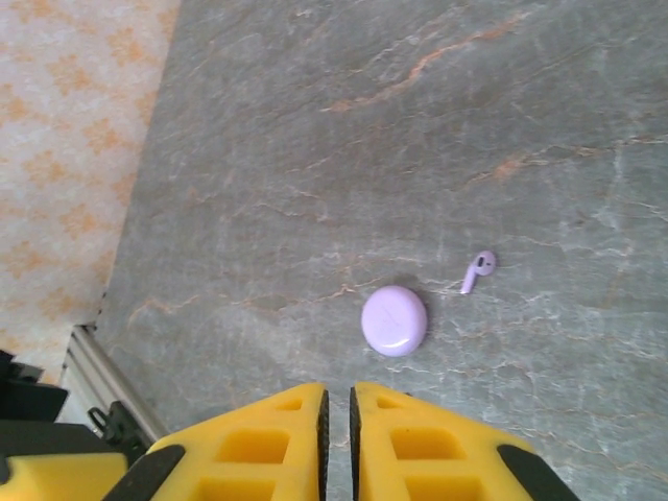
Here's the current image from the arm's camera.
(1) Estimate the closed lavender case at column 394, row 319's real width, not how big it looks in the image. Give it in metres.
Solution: 0.05 metres wide.
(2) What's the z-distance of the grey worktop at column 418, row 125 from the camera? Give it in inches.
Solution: That's 12 inches.
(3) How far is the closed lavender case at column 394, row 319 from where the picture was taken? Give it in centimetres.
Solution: The closed lavender case at column 394, row 319 sits about 28 centimetres away.
